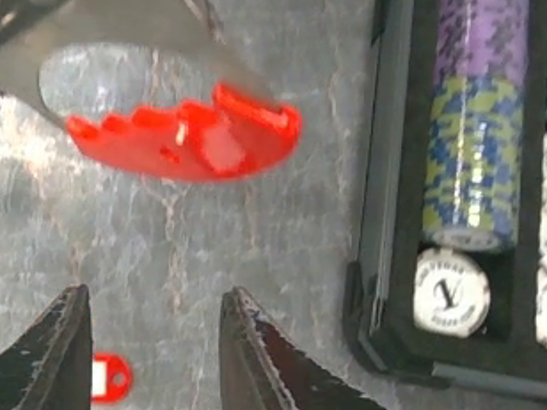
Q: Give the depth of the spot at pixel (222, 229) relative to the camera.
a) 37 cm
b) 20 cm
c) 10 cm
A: a
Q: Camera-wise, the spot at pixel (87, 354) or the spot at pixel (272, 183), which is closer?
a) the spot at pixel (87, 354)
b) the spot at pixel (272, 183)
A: a
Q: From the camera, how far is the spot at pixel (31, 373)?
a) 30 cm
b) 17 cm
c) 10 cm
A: c
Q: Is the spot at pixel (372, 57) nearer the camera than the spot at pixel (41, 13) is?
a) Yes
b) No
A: b
